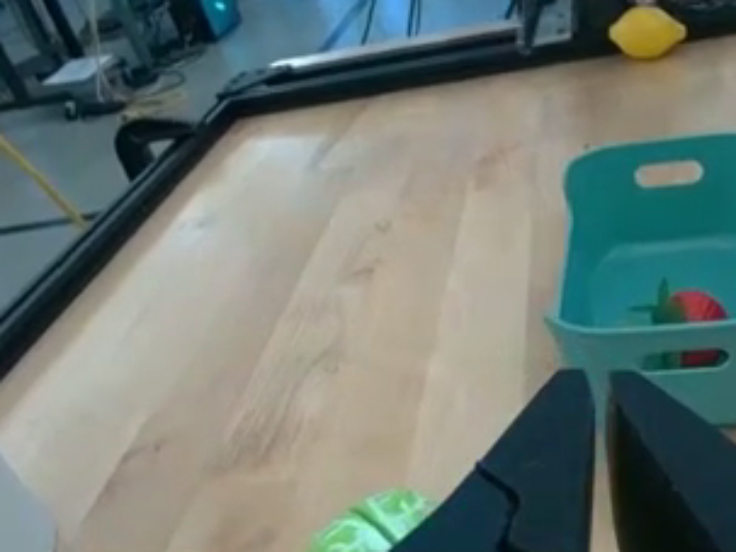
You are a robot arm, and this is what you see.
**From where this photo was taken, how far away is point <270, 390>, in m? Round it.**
0.40m

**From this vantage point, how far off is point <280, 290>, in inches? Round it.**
19in

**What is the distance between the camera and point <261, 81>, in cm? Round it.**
83cm

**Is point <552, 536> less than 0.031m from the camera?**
no

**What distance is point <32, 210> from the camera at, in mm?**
3468mm

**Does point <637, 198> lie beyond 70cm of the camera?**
no

